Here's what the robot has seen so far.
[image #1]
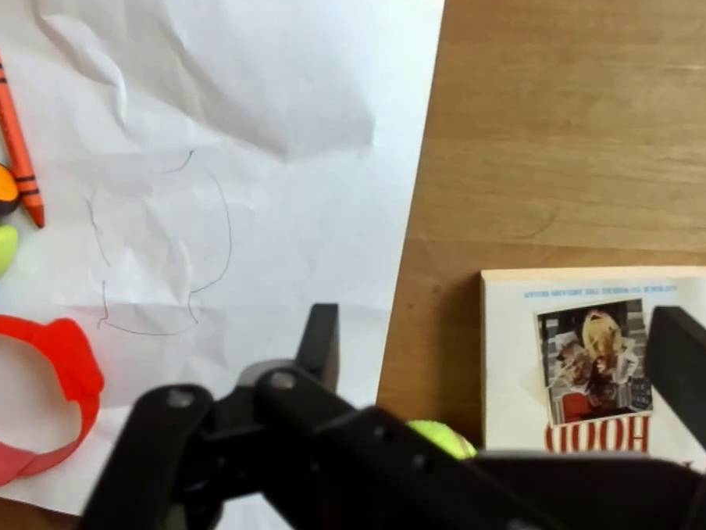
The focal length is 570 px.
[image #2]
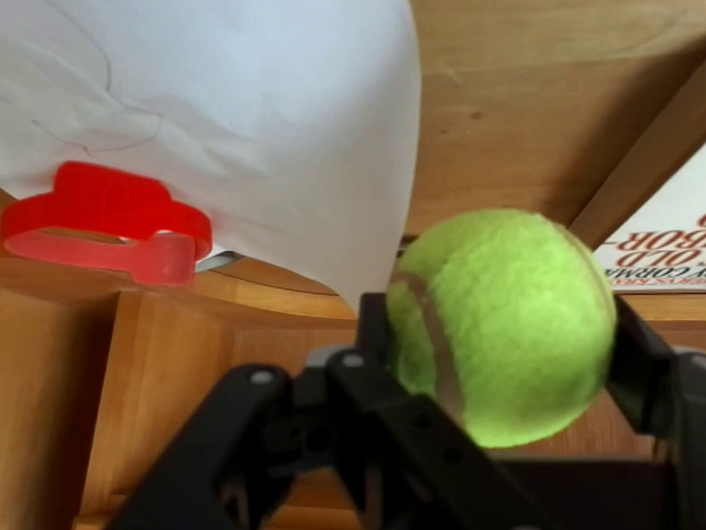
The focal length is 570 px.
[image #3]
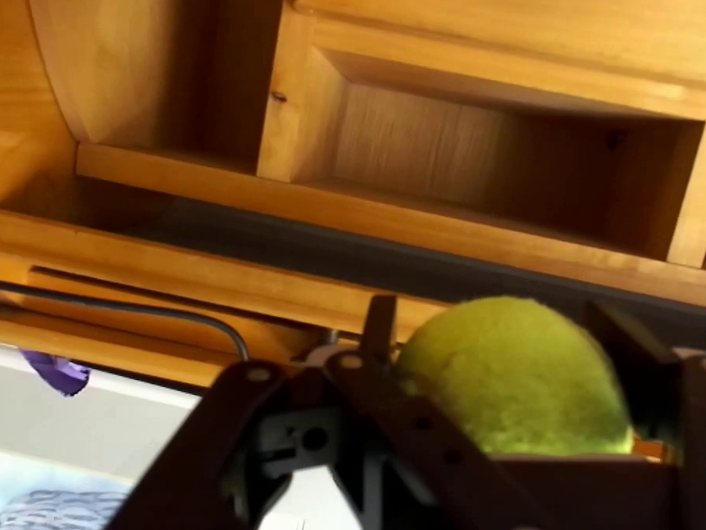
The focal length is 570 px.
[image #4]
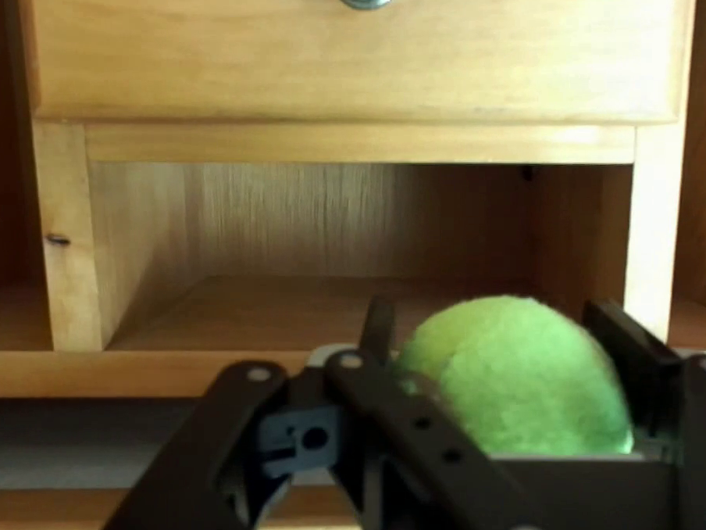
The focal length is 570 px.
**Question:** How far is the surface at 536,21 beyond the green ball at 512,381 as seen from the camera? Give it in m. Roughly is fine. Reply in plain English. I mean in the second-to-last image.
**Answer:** Relative to the green ball at 512,381, the surface at 536,21 is further back by 0.12 metres.

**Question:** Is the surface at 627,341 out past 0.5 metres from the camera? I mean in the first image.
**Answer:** No

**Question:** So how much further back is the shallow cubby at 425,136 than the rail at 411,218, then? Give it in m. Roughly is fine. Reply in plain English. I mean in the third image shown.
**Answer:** Compared with the rail at 411,218, the shallow cubby at 425,136 is farther from the lens by 0.13 metres.

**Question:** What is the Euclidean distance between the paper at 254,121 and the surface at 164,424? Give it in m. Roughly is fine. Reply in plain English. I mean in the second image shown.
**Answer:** Going straight from the paper at 254,121 to the surface at 164,424 covers 0.28 metres.

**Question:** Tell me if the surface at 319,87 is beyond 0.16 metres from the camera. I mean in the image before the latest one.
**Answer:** Yes

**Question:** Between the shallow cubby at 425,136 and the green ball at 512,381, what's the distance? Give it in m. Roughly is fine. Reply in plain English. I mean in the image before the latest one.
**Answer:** Straight-line distance, the shallow cubby at 425,136 to the green ball at 512,381: 0.32 metres.

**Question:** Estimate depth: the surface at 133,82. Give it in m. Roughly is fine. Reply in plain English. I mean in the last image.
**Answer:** From where the picture was taken, the surface at 133,82 is about 0.18 metres away.

